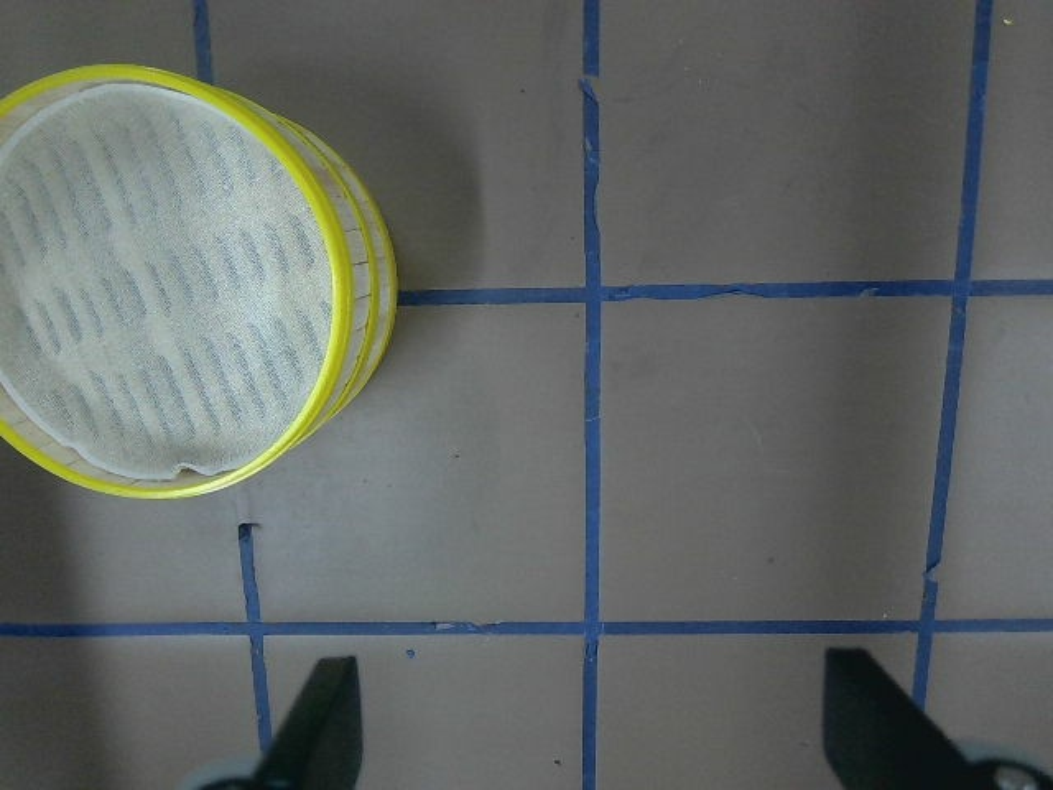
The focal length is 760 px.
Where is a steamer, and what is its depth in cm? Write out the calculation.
Position in the image: (165, 278)
Edge pixels: (199, 83), (199, 494)
Size in pixels = 494 - 83 = 411 px
Actual size ≈ 20.6 cm
Depth = focal length · actual size / size in pixels = 760 · 20.6 / 411 = 38.1 cm
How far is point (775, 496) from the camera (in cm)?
51.8
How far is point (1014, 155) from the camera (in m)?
0.469
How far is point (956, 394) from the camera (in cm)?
50.0
